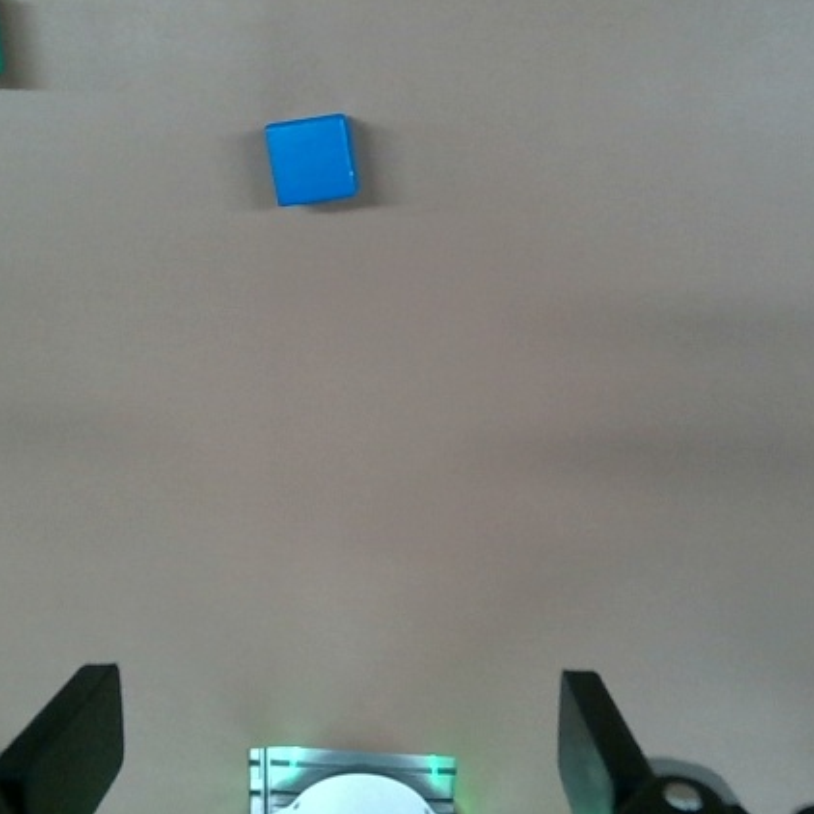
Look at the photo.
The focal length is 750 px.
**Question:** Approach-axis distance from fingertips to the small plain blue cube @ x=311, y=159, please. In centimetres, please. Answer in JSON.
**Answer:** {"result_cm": 32.2}

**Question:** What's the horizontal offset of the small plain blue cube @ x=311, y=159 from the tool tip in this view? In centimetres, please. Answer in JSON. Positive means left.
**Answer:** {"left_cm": 4.0}

